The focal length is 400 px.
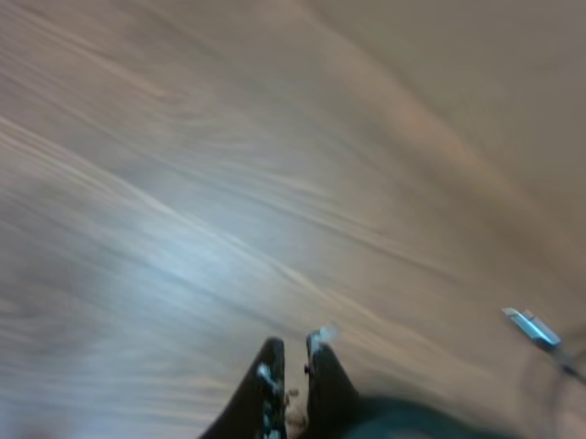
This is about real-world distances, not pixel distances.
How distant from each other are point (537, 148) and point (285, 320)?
0.547m

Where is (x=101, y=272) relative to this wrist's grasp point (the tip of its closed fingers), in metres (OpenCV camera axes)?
(-0.210, 0.024, 0.343)

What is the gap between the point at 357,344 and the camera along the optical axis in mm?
587

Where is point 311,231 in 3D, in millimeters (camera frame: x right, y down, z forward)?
(28, 17, 570)

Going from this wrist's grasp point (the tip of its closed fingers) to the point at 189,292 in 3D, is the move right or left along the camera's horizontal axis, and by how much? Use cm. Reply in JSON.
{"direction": "left", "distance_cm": 12.5}

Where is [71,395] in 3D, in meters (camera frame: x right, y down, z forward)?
(-0.230, 0.183, 0.413)

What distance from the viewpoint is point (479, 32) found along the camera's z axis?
542 mm

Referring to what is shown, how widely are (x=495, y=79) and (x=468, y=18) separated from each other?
0.119 m

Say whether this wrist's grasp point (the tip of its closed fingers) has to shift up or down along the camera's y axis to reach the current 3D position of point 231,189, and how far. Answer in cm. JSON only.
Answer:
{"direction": "up", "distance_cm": 7.3}

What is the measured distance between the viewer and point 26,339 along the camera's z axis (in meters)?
0.400

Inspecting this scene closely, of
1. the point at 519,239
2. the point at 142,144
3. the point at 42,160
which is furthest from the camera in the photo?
the point at 519,239

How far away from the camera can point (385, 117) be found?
0.658m

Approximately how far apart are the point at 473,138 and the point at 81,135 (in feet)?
2.137

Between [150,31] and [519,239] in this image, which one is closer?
[150,31]

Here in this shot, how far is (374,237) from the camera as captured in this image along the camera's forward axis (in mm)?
622

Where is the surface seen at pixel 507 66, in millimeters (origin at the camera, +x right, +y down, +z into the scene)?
(316, -226, 573)

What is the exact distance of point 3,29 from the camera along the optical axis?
1.366ft

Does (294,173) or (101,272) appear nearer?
(101,272)

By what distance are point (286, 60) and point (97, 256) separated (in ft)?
1.213

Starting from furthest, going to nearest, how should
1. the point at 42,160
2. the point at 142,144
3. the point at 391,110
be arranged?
the point at 391,110 > the point at 142,144 > the point at 42,160

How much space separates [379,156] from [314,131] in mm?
125

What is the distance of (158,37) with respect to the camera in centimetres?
49.2

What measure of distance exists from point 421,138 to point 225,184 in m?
0.375

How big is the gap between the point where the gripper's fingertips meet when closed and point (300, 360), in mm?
473

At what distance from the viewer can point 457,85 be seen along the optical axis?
0.641 m

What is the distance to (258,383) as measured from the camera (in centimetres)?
7.1

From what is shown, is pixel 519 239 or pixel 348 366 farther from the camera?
pixel 519 239
